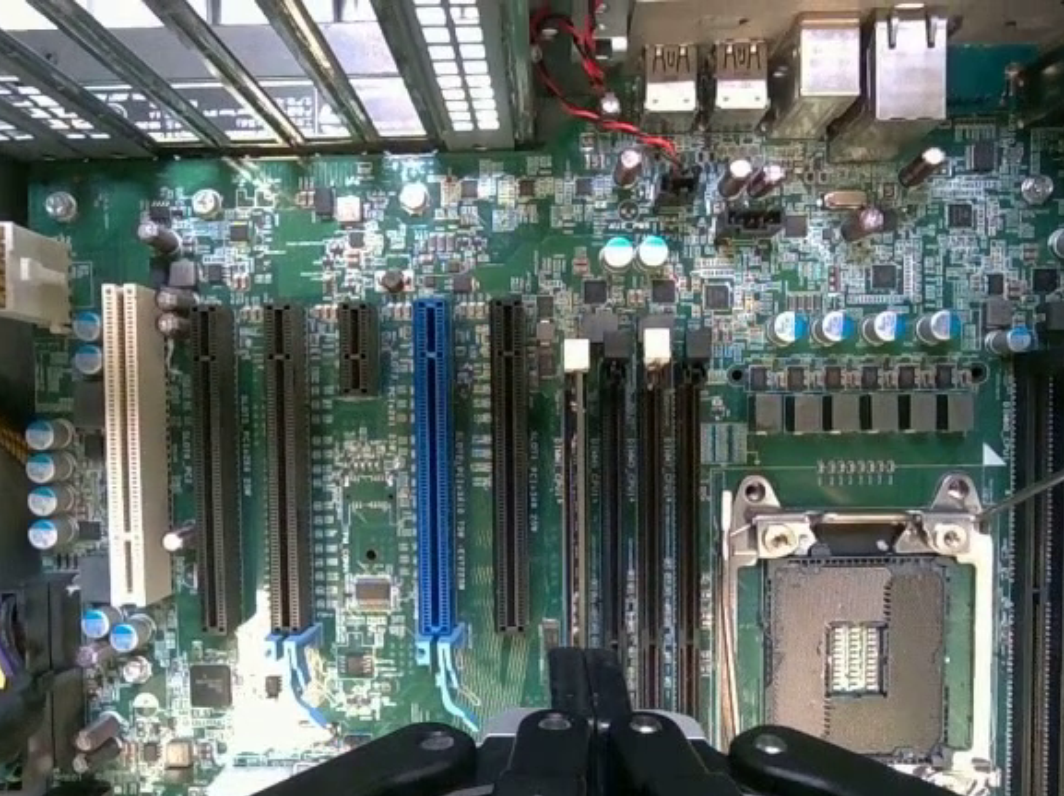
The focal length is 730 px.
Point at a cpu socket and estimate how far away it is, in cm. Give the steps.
Location: (856, 636)
Opposite edges: (720, 621), (993, 621)
Apparent size = 993 - 720 = 273 px
True size ≈ 7.8 cm
Distance from the camera = focal length × true size / apparent size = 730 × 7.8 / 273 = 20.9 cm
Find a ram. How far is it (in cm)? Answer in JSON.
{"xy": [613, 526], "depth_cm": 19.9}
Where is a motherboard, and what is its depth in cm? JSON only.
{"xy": [366, 461], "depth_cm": 20.4}
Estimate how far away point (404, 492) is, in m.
0.20
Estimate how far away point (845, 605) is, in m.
0.20
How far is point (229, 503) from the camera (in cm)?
20.1
